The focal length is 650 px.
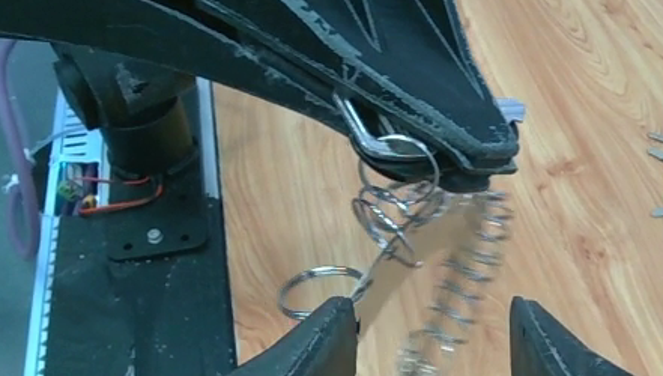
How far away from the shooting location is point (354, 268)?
1.579 feet

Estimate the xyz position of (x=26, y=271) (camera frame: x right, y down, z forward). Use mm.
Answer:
(-214, 61, 496)

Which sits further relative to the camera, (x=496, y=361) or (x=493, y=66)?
(x=493, y=66)

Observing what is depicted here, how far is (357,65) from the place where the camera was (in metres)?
0.140

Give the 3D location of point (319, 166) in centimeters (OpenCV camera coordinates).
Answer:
(-0.8, -1.8, 55.0)

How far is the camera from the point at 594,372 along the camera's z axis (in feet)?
0.294

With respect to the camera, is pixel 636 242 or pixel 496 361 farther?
pixel 636 242

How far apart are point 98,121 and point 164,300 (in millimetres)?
129

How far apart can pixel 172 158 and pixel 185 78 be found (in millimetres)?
77

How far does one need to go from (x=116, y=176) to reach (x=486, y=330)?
311mm

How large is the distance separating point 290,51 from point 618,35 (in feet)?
1.989

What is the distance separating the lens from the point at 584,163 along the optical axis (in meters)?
0.535

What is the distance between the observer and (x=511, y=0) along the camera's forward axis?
69.5cm

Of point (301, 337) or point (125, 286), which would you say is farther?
point (125, 286)

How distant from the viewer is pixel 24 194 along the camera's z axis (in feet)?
1.756

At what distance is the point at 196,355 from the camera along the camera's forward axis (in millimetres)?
440

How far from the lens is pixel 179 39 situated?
0.515ft

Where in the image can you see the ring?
(457, 283)
